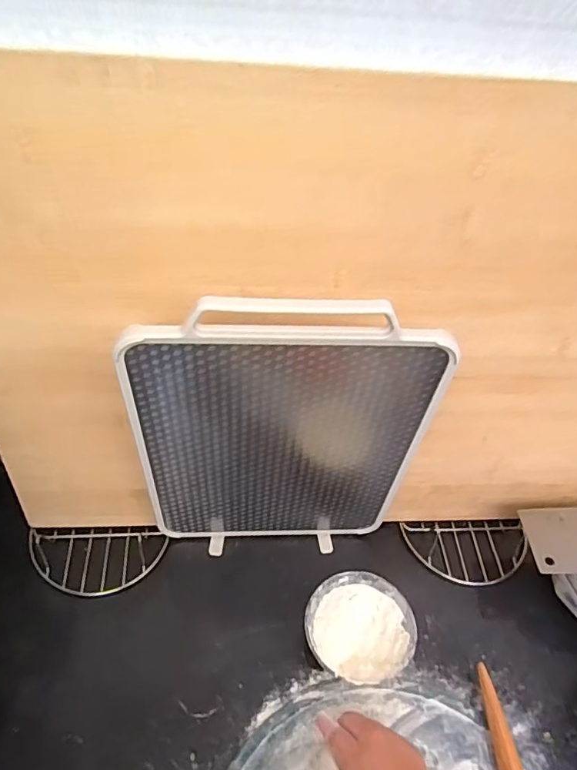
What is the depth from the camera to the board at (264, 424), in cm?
53.1
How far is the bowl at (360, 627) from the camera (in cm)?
58.8
